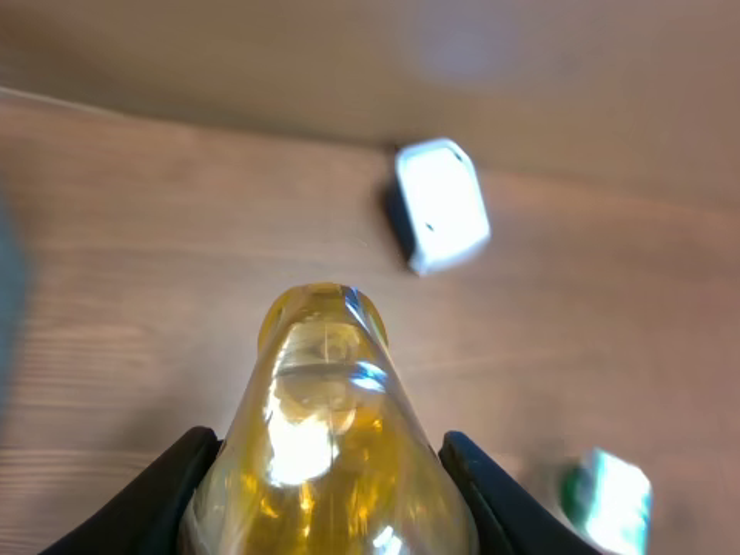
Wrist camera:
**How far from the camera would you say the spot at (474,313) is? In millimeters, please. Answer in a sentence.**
The spot at (474,313) sits 619 millimeters from the camera.

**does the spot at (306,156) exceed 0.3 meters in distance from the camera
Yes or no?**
yes

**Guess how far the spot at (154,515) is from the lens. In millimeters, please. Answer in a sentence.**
In camera coordinates, the spot at (154,515) has a depth of 62 millimeters.

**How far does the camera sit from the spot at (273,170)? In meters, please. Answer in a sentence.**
The range from the camera to the spot at (273,170) is 0.602 meters.

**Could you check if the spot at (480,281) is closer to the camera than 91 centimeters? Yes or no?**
yes

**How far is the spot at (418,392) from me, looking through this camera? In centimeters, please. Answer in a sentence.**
Seen from the camera, the spot at (418,392) lies at a depth of 56.5 centimeters.

